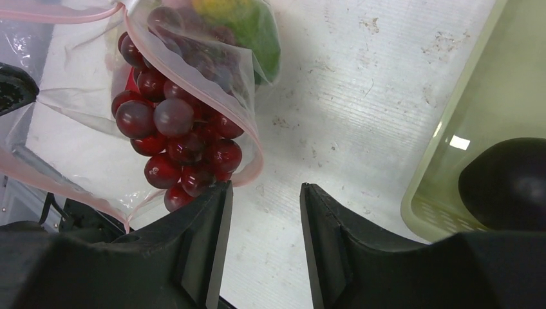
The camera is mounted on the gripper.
side offset the eggplant at pixel (503, 178) = right: 15.3 centimetres
